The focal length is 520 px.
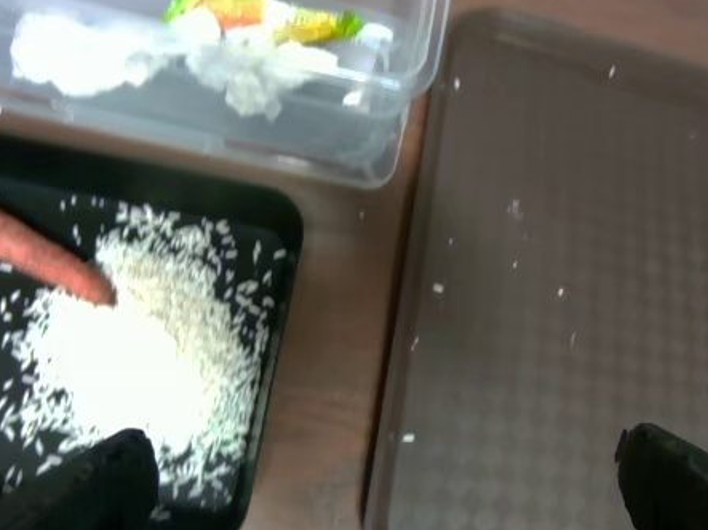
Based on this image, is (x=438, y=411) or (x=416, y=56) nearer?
(x=416, y=56)

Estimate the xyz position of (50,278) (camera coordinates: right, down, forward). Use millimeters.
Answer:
(-162, 7, 285)

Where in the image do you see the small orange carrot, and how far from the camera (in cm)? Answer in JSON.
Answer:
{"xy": [7, 237], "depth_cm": 28.1}

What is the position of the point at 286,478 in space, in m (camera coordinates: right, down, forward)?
(-0.036, 0.117, 0.284)

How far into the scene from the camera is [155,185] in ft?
1.007

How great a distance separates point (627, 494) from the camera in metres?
0.091

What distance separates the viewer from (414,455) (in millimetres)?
292

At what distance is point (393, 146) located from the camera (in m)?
0.351

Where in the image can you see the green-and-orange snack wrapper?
[253,7]

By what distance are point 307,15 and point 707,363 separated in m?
0.363

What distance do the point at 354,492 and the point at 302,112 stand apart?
21.3 centimetres

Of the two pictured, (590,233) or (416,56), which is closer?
(416,56)

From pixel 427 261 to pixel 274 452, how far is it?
0.146 m

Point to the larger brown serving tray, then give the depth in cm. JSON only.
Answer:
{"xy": [620, 270], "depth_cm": 34.7}

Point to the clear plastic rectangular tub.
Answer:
[347,134]

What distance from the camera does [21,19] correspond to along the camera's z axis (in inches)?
12.74

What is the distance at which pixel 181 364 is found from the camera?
29.2 centimetres

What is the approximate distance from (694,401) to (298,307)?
0.263m

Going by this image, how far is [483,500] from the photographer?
0.289 metres

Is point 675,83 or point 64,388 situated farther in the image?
point 675,83

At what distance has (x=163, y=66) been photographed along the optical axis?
0.326m
